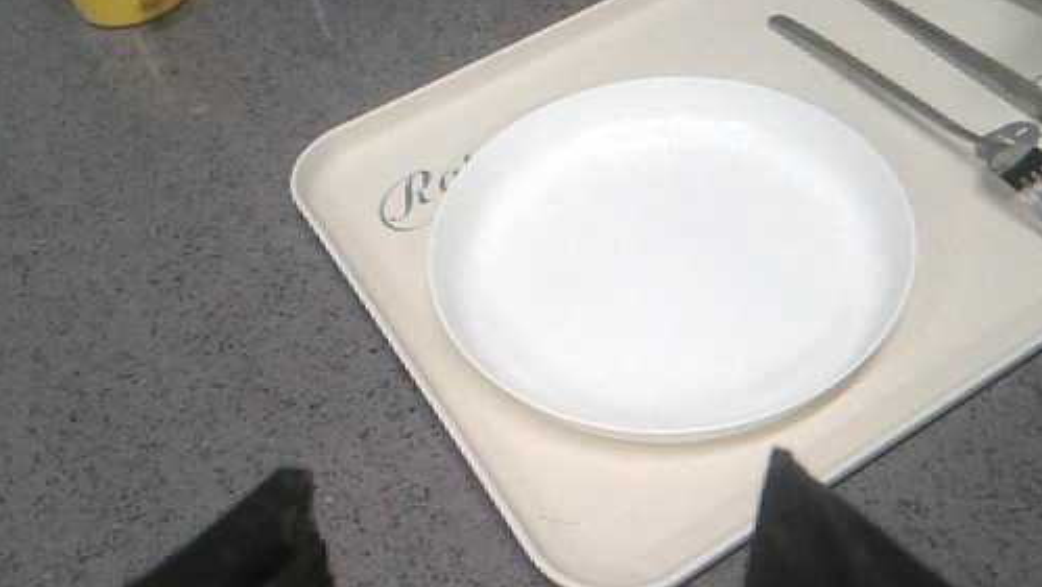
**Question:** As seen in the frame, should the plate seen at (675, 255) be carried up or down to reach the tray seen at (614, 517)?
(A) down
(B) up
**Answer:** (A)

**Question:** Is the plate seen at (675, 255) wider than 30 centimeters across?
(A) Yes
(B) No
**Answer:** (B)

